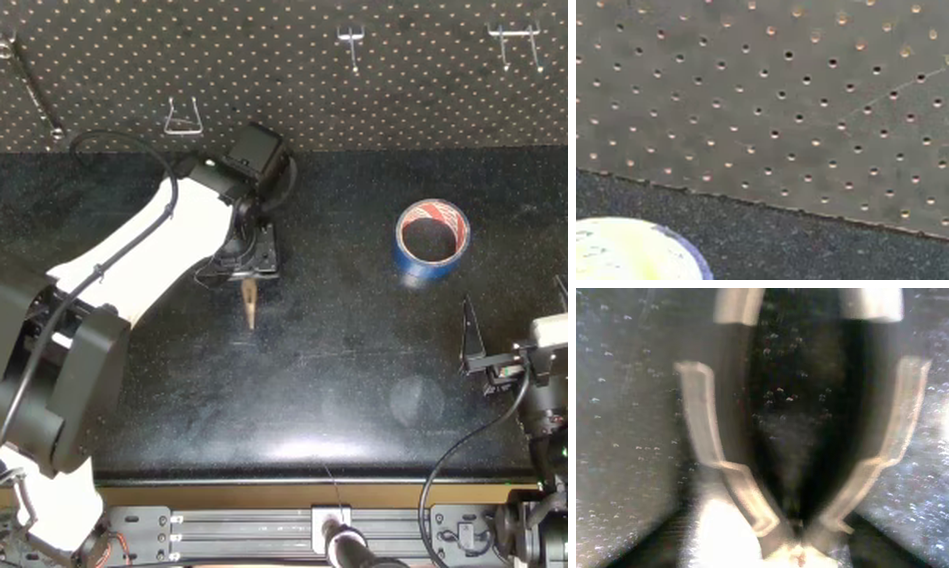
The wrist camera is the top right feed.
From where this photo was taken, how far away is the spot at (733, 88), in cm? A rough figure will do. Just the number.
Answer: 35
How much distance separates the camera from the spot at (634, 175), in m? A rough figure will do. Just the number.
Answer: 0.38
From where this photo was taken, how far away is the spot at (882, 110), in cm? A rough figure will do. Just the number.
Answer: 35
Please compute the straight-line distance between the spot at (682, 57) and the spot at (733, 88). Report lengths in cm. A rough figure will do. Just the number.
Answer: 4
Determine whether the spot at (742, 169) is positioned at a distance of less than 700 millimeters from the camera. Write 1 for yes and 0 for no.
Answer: 1
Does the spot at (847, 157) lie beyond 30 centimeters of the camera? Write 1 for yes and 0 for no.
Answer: 1
